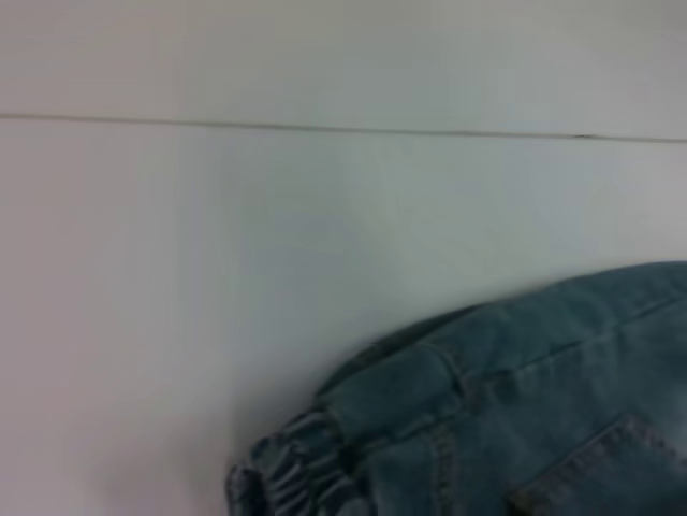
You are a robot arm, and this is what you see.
> What is the depth value of the waist at 291,473? Tell me briefly.
26.1 centimeters from the camera.
> What is the depth value of the point at 611,399? Tell me briefly.
36.2 centimeters from the camera.
> What is the depth value of the point at 274,61? Tell me briefly.
43.3 centimeters from the camera.
> What is the depth value of the point at 529,124? Tell me briefly.
52.0 centimeters from the camera.
> What is the depth value of the point at 469,47? Tell me briefly.
54.6 centimeters from the camera.
